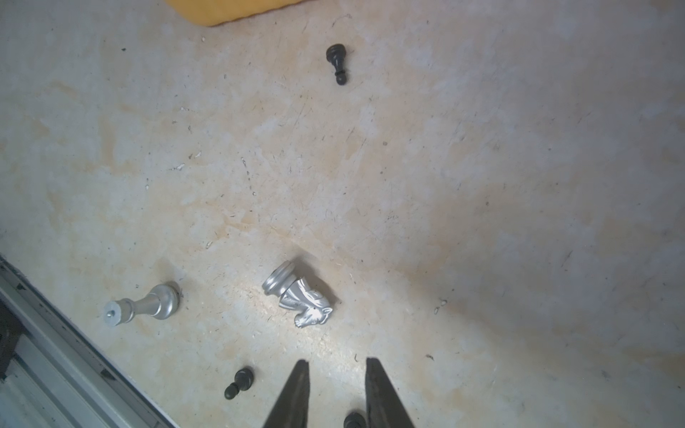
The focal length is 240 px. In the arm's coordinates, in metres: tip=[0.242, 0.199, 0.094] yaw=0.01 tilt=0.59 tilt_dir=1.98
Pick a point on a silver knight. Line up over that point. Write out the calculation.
Silver knight: pixel (298, 297)
Spot straight below the gripper: (368, 306)
Offset right in the image ≈ -0.048 m
Offset up in the image ≈ 0.006 m
Image right, in the arm's axes = (cos(yaw), sin(yaw)) = (cos(0.01), sin(0.01)) = (1.000, 0.010)
Image up, in the arm's axes = (-sin(yaw), cos(yaw)) = (-0.010, 1.000)
Move = offset right * image right + offset up * image up = -0.048 * (1.000, 0.010) + 0.006 * (-0.010, 1.000) = (-0.048, 0.006) m
Goal = tip + move = (0.242, 0.199) + (-0.048, 0.006) = (0.194, 0.205) m
Distance to move = sqrt((-0.048)^2 + 0.006^2) = 0.048 m
Already lined up (within 0.02 m)? 0.048 >= 0.02, so no
